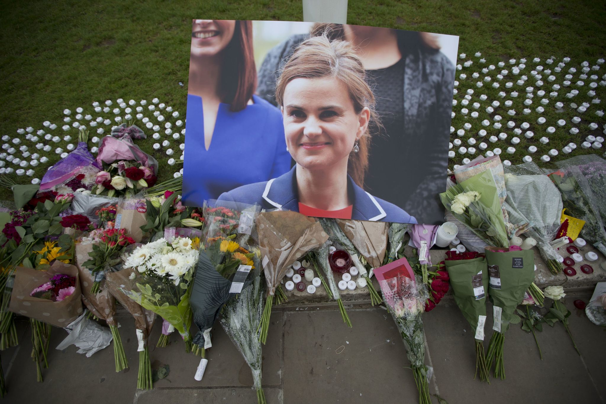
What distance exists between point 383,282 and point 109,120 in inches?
141

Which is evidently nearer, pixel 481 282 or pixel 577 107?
pixel 481 282

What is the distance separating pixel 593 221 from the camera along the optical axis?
2.49 meters

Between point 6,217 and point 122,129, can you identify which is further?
point 122,129

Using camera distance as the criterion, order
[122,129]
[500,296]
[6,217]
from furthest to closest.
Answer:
[122,129] > [6,217] > [500,296]

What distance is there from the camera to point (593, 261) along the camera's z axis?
2500mm

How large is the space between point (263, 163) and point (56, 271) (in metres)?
1.72

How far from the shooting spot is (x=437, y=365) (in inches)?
89.7

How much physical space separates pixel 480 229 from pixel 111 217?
2907 mm

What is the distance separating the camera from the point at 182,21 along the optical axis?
4316 mm

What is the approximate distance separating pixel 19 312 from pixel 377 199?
8.92 feet

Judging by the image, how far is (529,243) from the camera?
2293 mm

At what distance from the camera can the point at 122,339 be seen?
245 cm

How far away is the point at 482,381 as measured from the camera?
7.29 ft

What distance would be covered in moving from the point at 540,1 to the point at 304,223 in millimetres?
4985

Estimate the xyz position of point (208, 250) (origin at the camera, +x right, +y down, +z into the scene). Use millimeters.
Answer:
(-606, 308, 1910)

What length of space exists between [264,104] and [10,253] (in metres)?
2.36

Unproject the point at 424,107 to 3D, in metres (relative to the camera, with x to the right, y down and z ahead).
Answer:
(1.01, -0.79, 2.49)

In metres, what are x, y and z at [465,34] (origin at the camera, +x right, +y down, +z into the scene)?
(2.16, -2.23, 3.98)

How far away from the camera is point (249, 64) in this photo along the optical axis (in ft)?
8.52

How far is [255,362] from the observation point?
2.08 meters

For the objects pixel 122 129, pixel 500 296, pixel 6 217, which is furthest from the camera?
pixel 122 129
